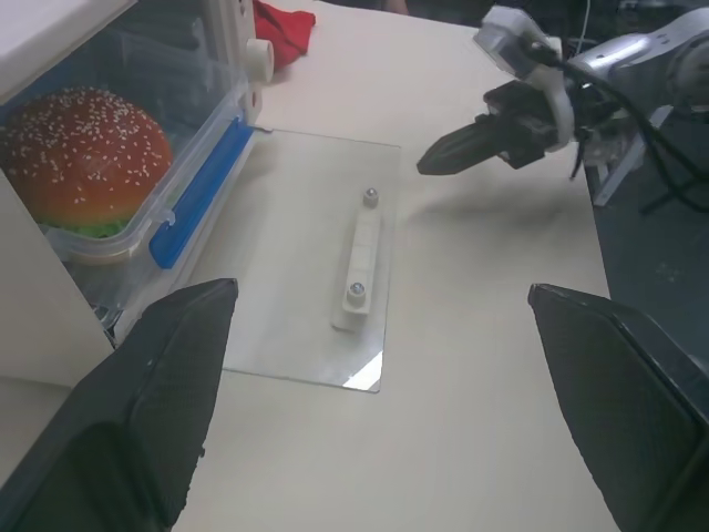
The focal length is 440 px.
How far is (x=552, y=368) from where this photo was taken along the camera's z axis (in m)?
0.091

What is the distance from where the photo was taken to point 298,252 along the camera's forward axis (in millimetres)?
330

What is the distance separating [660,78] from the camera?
0.311 m

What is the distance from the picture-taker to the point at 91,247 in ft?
0.641

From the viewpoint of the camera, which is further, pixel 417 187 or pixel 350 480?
pixel 417 187

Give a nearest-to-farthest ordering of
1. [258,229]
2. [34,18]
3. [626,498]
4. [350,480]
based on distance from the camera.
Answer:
[626,498]
[34,18]
[350,480]
[258,229]

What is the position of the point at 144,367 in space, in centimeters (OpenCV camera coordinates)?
(-3.0, 1.4, 6.2)

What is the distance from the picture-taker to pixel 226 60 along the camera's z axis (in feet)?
1.029

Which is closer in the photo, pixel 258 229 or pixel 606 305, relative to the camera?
pixel 606 305

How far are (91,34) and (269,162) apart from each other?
236 mm

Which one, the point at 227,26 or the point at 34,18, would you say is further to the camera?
the point at 227,26

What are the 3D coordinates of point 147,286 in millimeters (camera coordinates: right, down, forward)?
(-110, 10, 230)

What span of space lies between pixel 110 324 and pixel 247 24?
0.767 feet

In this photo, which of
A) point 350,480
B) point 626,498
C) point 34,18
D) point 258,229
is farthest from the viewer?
point 258,229

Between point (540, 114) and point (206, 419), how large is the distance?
0.330 metres

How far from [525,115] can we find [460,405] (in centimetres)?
22.0

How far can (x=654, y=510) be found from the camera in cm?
6.3

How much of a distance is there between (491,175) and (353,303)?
19.3 cm

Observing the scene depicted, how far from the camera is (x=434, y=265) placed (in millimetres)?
328

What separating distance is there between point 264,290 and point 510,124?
0.226 m

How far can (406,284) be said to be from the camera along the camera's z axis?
1.035 ft

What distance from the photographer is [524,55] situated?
0.978ft

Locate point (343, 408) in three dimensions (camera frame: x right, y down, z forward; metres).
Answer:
(-0.006, 0.082, 0.255)
